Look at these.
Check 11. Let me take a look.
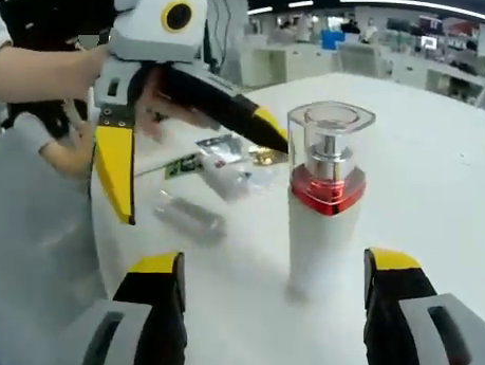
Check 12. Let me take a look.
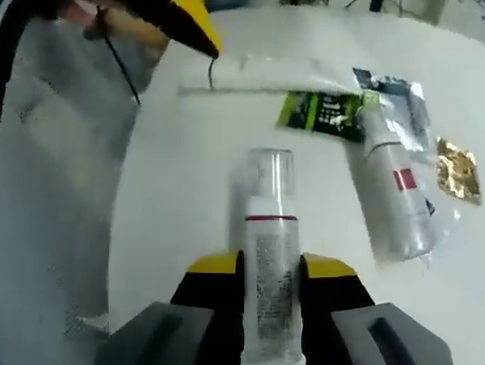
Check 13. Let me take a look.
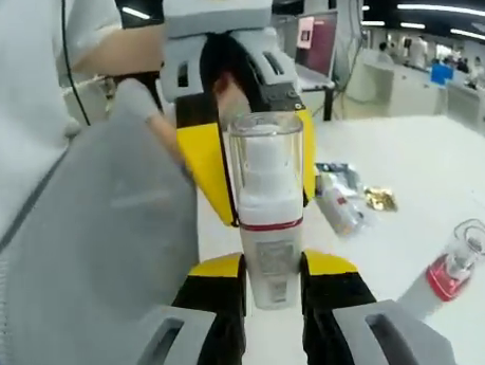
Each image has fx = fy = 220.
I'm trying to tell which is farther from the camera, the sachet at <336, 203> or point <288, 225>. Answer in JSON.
{"answer": "sachet at <336, 203>"}
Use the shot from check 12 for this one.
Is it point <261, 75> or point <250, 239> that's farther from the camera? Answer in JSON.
{"answer": "point <261, 75>"}
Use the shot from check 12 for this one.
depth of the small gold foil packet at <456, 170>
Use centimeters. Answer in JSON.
{"answer_cm": 14.3}
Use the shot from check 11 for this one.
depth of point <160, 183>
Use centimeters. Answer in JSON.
{"answer_cm": 37.8}
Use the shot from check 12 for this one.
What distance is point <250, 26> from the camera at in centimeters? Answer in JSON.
{"answer_cm": 29.9}
